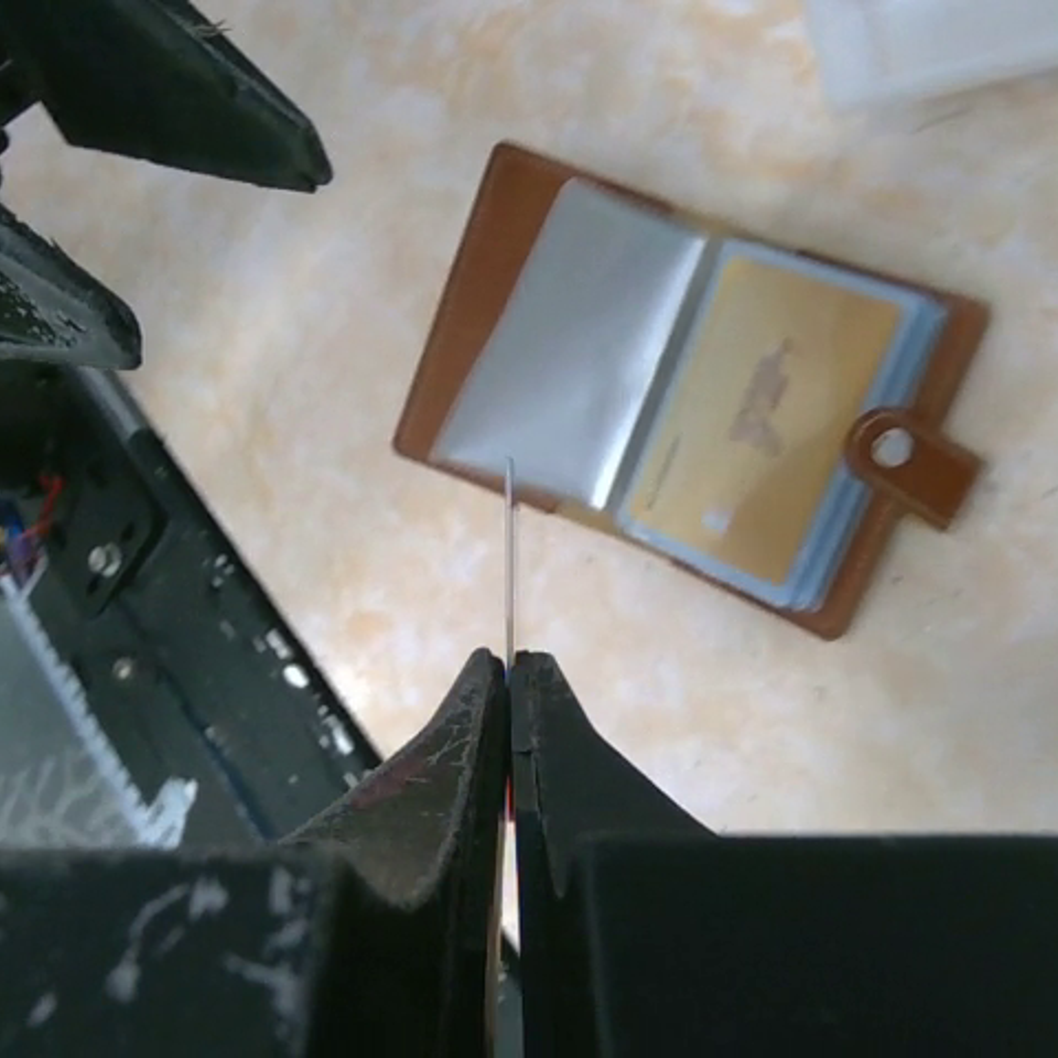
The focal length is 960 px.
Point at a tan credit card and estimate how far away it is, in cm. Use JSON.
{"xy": [792, 340], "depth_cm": 27.5}
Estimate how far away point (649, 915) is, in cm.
3.2
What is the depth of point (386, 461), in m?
0.368
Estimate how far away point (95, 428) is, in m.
0.444
